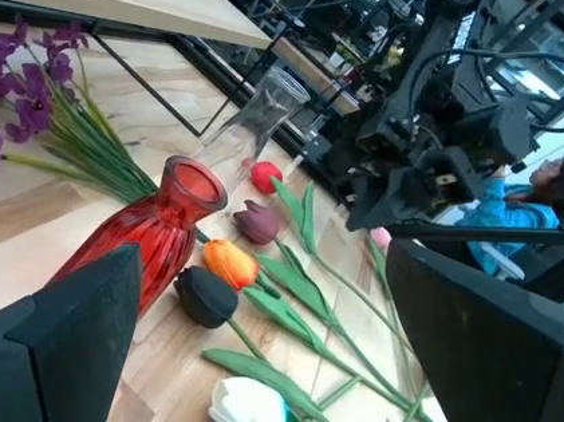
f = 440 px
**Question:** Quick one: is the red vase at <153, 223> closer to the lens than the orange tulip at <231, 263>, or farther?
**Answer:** closer

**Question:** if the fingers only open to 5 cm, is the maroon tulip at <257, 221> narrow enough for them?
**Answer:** yep

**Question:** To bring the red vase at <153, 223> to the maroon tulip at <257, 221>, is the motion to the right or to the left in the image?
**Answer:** right

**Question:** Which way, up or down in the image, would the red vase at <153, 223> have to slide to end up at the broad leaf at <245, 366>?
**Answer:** down

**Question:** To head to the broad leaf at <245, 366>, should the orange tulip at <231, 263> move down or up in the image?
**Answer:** down

